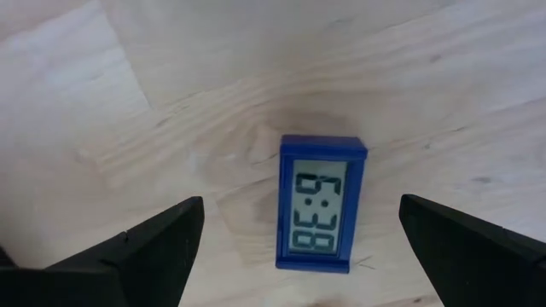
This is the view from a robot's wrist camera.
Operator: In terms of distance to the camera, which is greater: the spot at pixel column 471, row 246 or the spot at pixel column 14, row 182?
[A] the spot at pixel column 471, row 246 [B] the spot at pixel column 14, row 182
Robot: [B]
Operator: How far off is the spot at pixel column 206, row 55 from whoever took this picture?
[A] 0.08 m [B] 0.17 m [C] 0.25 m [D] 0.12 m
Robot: [D]
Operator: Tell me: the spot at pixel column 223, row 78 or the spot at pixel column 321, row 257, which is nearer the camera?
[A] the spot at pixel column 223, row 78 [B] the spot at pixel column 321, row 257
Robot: [A]
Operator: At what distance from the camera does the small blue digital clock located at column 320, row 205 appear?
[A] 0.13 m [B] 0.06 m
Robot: [A]
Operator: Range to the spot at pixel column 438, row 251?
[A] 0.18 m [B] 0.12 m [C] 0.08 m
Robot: [C]
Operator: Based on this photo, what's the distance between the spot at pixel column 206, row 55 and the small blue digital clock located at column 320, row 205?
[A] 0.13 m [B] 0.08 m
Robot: [B]
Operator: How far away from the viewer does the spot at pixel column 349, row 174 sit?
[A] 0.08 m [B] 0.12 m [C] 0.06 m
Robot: [B]
